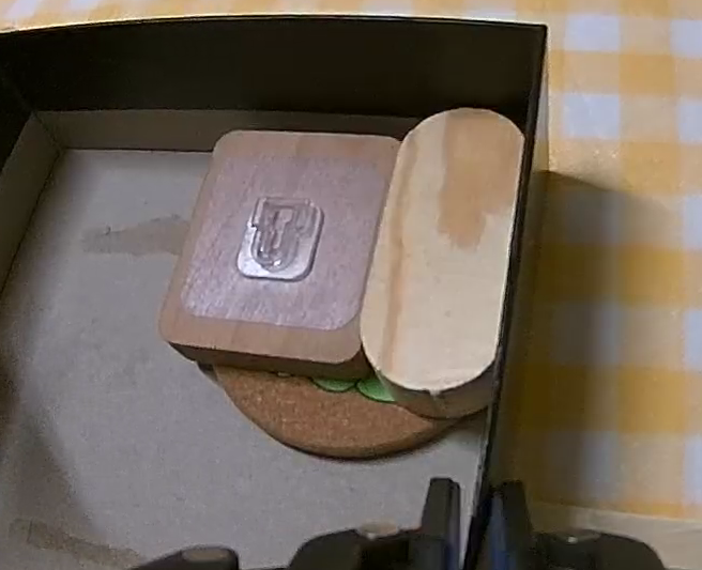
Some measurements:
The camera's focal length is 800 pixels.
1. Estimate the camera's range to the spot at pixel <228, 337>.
It's 0.231m away.
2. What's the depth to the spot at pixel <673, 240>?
About 0.239m.
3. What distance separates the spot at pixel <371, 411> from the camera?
0.226m or so.
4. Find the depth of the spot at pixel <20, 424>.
Depth: 0.268m.
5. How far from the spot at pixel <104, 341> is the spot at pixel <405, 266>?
roughly 0.116m
